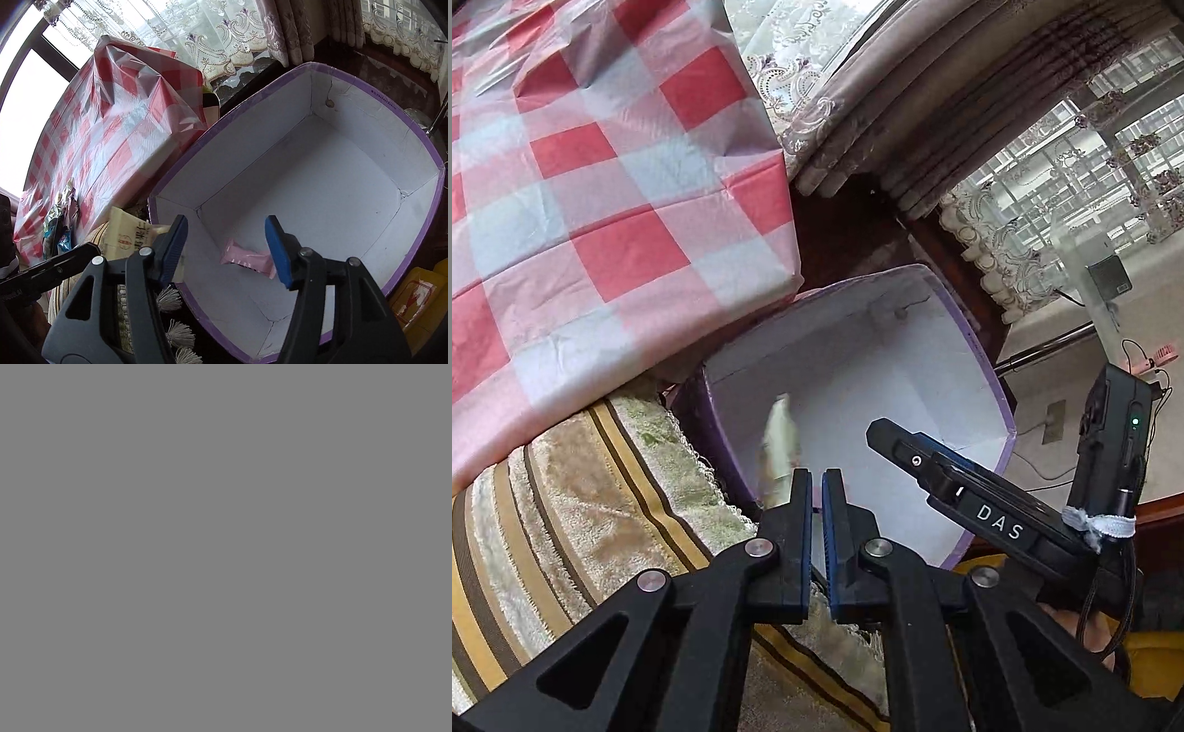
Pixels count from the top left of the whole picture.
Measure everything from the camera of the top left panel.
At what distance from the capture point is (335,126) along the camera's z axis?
9.89 inches

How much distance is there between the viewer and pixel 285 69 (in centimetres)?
96.3

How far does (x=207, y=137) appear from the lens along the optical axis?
8.20 inches

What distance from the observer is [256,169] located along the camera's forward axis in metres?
0.28

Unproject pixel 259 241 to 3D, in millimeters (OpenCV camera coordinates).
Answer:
(48, 99, 235)

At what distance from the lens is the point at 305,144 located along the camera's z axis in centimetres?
26.9

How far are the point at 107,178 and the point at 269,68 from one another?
43.10 inches

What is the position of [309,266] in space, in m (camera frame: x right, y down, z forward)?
(0.038, 0.042, 0.064)

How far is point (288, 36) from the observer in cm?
68.6

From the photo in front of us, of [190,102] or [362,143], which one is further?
[190,102]

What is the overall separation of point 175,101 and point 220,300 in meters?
0.26

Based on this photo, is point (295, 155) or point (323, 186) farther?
point (295, 155)

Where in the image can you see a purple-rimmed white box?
(431, 157)

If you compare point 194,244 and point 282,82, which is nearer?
point 282,82

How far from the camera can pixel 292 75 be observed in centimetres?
19.5

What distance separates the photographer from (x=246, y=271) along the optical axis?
22.4 cm

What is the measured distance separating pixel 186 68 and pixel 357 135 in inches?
16.20

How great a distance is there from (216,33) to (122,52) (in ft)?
2.42
